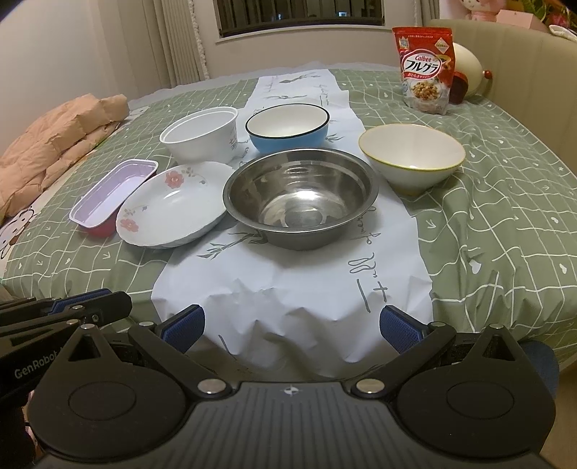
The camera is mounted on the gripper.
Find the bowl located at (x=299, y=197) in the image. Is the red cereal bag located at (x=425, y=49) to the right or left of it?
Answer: Right
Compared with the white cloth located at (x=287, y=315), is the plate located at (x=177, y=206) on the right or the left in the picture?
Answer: Left
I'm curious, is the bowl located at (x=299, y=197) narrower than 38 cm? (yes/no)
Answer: Yes
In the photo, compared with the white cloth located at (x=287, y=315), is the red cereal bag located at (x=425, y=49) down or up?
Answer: Up
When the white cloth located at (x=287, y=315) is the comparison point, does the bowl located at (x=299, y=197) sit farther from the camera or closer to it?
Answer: Farther
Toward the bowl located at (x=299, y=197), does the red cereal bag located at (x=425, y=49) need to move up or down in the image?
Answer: Down
